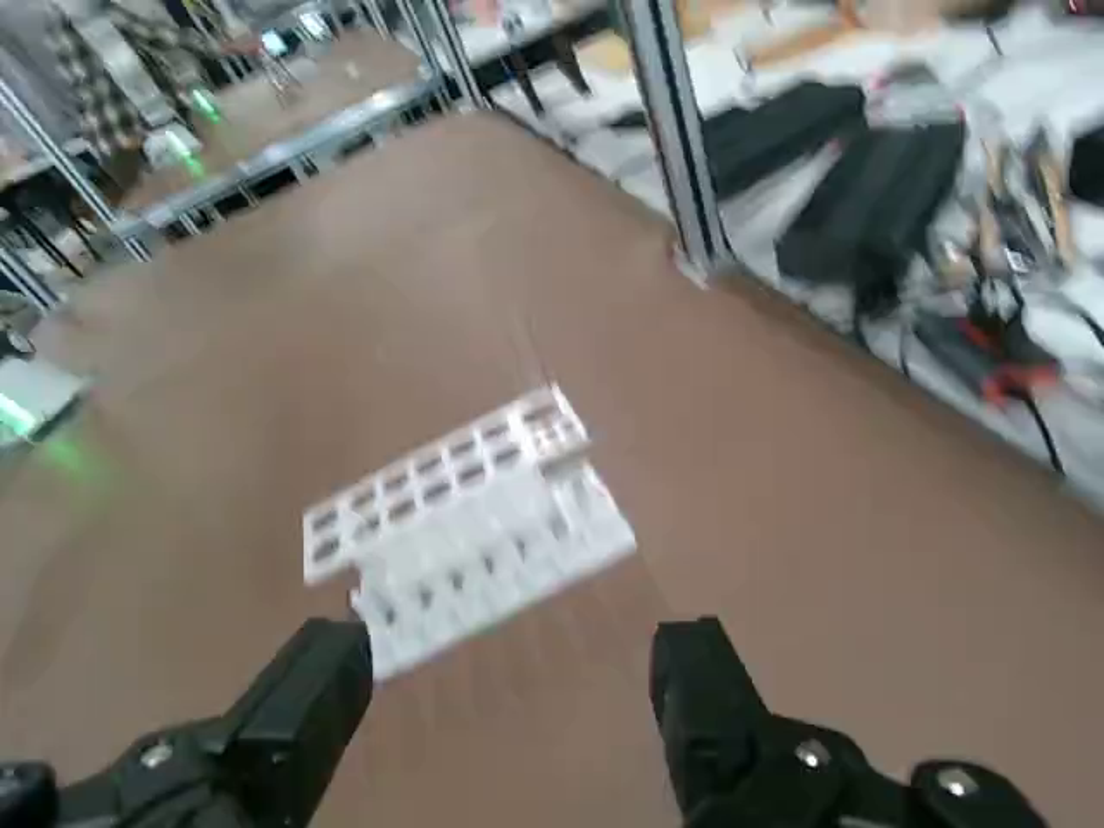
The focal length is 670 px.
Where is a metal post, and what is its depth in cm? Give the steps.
Location: (664, 81)
Opposite edges: (654, 142), (701, 131)
Size in the image = √((701 − 654)² + (142 − 131)²) = 48 px
Physical size ≈ 4.8 cm
Distance = focal length × physical size / size in the image = 670 × 4.8 / 48 = 67.0 cm
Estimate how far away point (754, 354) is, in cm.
62.0
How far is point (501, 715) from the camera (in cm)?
44.0
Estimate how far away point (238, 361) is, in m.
1.012
